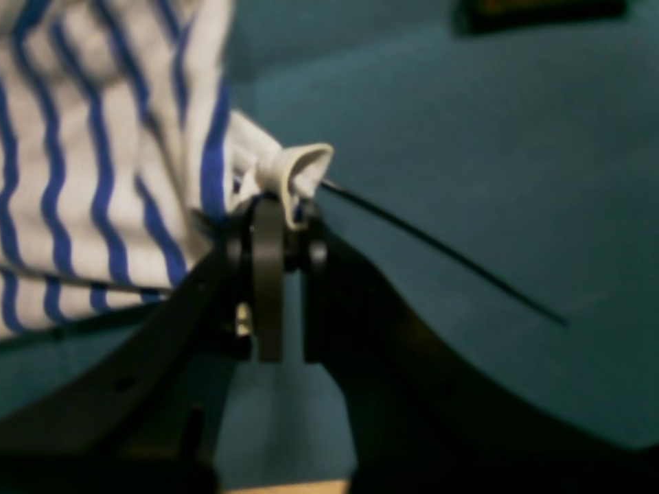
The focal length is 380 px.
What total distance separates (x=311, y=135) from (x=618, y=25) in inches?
3.96

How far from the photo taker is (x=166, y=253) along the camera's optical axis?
0.400 ft

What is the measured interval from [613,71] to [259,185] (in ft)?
0.385

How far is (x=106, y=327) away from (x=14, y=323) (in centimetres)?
3.6

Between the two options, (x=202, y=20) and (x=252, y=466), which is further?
(x=252, y=466)

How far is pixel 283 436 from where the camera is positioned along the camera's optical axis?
0.154 metres

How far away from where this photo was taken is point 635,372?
14.8 cm

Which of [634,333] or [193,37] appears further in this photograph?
[634,333]

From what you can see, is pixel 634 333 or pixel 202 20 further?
pixel 634 333

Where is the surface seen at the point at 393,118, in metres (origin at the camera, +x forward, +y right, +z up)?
(0.130, 0.021, 0.043)

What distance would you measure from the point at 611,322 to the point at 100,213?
0.599 ft

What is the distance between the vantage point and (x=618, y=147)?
13.3 centimetres

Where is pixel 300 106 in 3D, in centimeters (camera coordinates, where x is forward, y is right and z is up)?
(12.9, -1.0, 4.8)

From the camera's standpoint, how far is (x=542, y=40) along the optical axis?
0.415ft

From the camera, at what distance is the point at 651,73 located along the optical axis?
12.9 centimetres

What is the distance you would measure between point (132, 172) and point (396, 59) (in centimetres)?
9.5

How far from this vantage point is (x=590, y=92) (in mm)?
130

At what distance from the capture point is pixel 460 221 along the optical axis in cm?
13.7

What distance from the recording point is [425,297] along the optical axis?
142 mm

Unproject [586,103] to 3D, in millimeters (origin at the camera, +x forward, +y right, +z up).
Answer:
(130, 82, 46)

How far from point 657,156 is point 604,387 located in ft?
0.272
